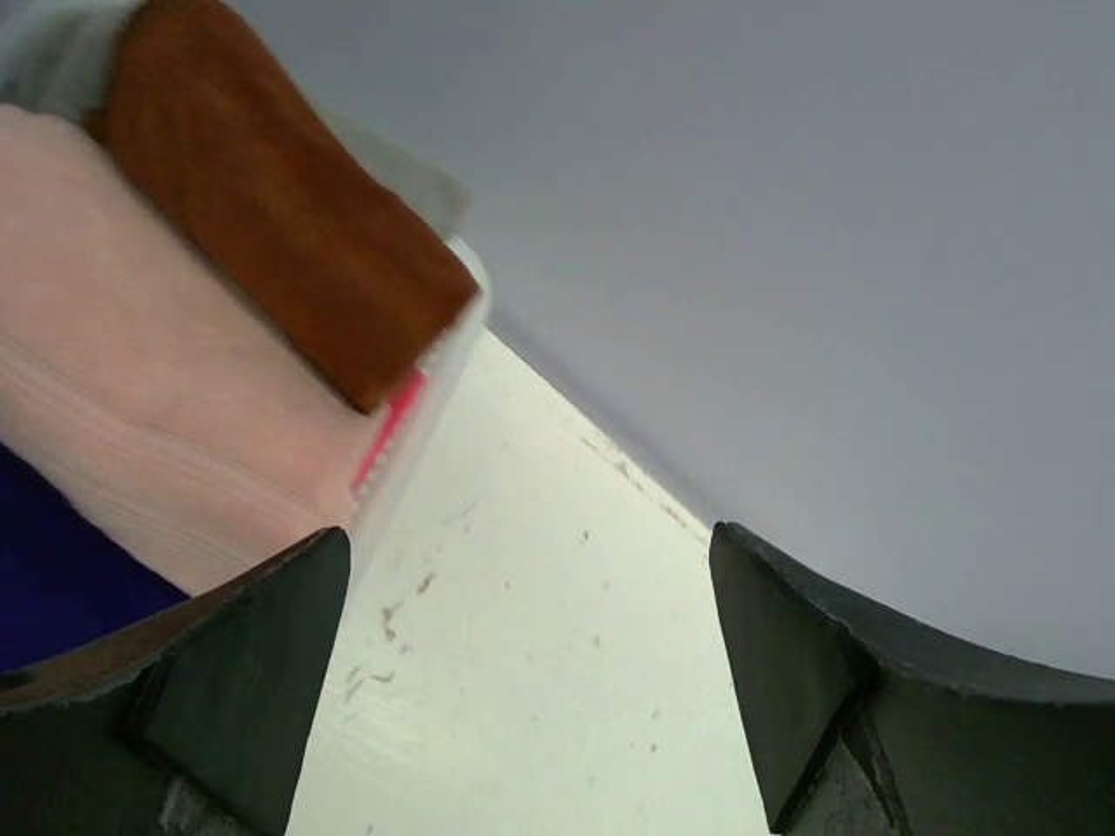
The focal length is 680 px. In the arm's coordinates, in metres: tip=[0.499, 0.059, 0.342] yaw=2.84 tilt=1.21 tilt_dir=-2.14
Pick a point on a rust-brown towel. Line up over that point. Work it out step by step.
Rust-brown towel: pixel (206, 122)
Where the gripper would land: (230, 585)
Error right in the picture ≈ -0.068 m
Error up in the picture ≈ 0.148 m
Picture right, in the arm's axes = (cos(yaw), sin(yaw)) = (cos(2.84), sin(2.84)) = (-0.955, 0.297)
Picture up, in the arm's axes = (-sin(yaw), cos(yaw)) = (-0.297, -0.955)
Move = error right × picture right + error up × picture up = -0.068 × (-0.955, 0.297) + 0.148 × (-0.297, -0.955) = (0.021, -0.162) m
Target = tip + move = (0.499, 0.059) + (0.021, -0.162) = (0.520, -0.103) m
Length of the move = √(0.021² + (-0.162)²) = 0.163 m
Lined up to begin with (within 0.02 m)? 0.163 ≥ 0.02, so no
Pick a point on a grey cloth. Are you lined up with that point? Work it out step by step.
Grey cloth: pixel (56, 42)
Where the gripper would land: (230, 585)
Error right in the picture ≈ -0.122 m
Error up in the picture ≈ 0.221 m
Picture right, in the arm's axes = (cos(yaw), sin(yaw)) = (cos(2.84), sin(2.84)) = (-0.955, 0.297)
Picture up, in the arm's axes = (-sin(yaw), cos(yaw)) = (-0.297, -0.955)
Move = error right × picture right + error up × picture up = -0.122 × (-0.955, 0.297) + 0.221 × (-0.297, -0.955) = (0.051, -0.247) m
Target = tip + move = (0.499, 0.059) + (0.051, -0.247) = (0.550, -0.188) m
Length of the move = √(0.051² + (-0.247)²) = 0.252 m
Lined up (within 0.02 m)? 0.252 ≥ 0.02, so no
